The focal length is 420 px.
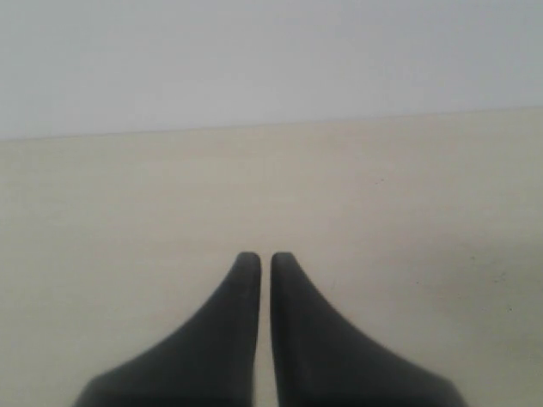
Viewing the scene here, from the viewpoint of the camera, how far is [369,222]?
45.2 centimetres

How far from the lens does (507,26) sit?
604 mm

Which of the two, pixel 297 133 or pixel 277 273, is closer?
pixel 277 273

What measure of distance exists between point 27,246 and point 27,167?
0.190 meters

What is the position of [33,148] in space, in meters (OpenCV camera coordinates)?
(-0.361, -0.083, 0.645)

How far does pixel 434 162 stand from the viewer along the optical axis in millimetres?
552

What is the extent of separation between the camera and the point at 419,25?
59.7 cm

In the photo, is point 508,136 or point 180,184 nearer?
point 180,184

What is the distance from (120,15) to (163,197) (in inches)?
10.35

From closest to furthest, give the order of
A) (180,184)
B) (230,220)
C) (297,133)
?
(230,220)
(180,184)
(297,133)

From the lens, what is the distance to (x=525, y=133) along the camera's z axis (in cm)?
60.3

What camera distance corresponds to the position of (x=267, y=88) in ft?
2.097

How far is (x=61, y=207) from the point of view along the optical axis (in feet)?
1.671

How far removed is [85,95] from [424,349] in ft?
1.863

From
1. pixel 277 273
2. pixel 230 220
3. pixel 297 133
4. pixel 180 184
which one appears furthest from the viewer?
pixel 297 133

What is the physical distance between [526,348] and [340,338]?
313 mm

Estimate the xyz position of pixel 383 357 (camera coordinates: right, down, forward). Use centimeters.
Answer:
(1.7, 2.4, 6.7)

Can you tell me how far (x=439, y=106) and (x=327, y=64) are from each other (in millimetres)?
197

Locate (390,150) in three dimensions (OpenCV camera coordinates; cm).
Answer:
(16.5, -7.3, 58.4)

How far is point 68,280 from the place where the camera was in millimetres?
406

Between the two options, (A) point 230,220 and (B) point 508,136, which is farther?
(B) point 508,136

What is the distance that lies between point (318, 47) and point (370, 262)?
1.147ft

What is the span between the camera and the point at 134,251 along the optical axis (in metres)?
0.435
